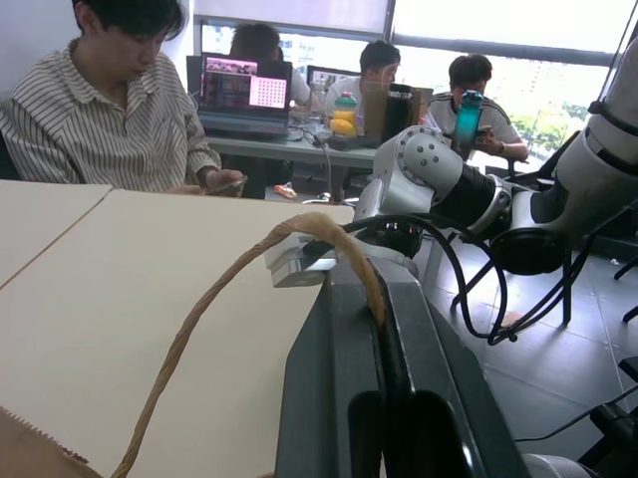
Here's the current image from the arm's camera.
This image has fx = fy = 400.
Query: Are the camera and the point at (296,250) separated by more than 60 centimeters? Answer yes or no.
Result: No
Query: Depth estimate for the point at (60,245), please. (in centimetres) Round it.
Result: 50 centimeters
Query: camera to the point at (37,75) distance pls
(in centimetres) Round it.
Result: 84 centimeters
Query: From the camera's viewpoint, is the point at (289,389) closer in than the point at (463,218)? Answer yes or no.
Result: Yes
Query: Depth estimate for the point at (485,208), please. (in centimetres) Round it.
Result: 35 centimeters
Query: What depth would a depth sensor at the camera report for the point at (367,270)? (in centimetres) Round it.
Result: 7 centimeters
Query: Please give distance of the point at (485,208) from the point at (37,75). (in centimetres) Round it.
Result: 95 centimeters
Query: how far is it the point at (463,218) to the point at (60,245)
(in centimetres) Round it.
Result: 48 centimeters
